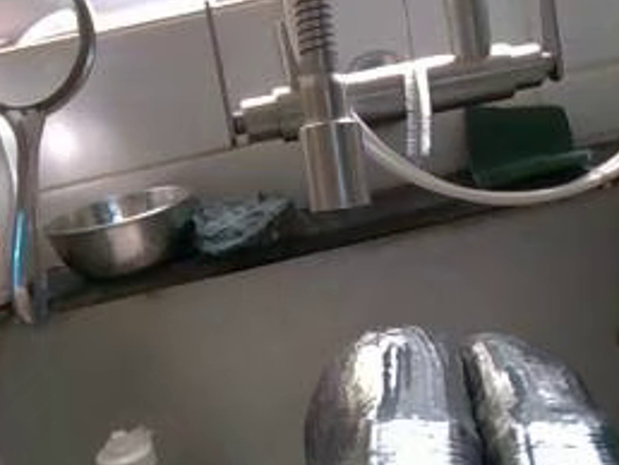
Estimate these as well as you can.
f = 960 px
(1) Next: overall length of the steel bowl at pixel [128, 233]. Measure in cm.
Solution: 7.6 cm
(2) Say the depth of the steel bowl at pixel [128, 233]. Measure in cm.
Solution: 51.7 cm
